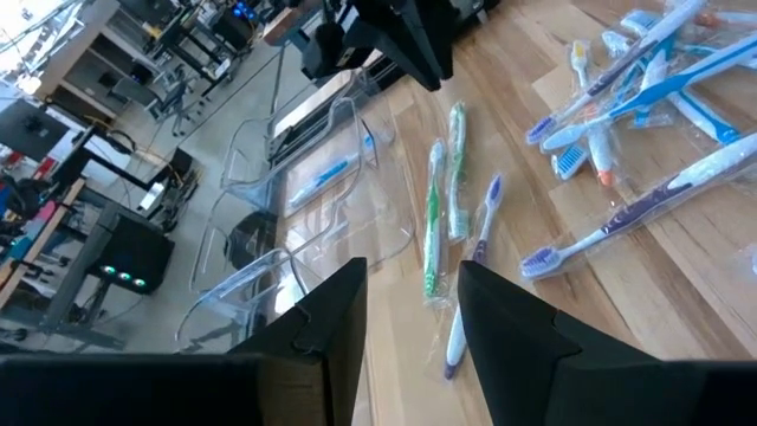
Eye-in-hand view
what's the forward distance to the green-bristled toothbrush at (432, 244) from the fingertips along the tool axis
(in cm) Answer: 24.5 cm
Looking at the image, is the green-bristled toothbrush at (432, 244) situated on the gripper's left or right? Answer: right
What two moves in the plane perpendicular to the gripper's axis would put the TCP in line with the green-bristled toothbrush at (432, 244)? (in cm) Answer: 3.9 cm to the right; 9.7 cm down
